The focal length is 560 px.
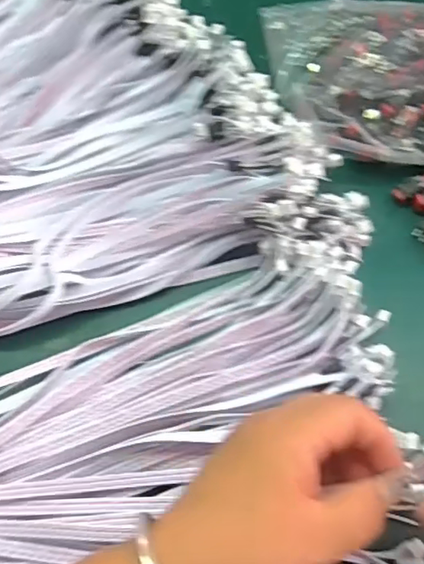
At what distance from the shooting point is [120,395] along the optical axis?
0.348m

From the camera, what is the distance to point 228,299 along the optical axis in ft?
1.235

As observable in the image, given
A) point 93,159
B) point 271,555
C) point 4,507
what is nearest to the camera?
point 271,555

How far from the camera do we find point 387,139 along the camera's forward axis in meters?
0.412

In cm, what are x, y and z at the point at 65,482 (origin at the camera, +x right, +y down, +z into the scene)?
(-8.2, 11.2, 33.3)

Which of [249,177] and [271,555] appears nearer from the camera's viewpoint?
[271,555]

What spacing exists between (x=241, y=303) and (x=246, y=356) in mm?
35

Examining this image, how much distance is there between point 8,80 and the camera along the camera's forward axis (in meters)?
0.448

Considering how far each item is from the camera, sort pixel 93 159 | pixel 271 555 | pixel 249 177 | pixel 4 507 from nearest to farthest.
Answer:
pixel 271 555, pixel 4 507, pixel 249 177, pixel 93 159

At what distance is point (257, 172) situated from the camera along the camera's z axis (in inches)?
15.01

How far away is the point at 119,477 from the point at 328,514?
0.138m

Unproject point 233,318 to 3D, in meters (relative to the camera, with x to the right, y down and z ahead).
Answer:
(0.014, 0.023, 0.366)

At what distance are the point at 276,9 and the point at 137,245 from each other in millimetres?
265

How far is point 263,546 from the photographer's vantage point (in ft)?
0.766

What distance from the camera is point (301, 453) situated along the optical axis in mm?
245

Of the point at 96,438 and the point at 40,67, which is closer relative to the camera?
the point at 96,438

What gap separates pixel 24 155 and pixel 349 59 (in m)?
0.261

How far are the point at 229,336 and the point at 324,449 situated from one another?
12.0 centimetres

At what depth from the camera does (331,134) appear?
1.361 ft

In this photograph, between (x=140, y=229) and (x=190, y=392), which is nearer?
(x=190, y=392)

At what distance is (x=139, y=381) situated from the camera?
1.155 ft

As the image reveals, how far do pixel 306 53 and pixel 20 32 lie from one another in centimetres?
25.0

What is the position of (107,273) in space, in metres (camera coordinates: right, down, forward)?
(-0.072, -0.006, 0.388)
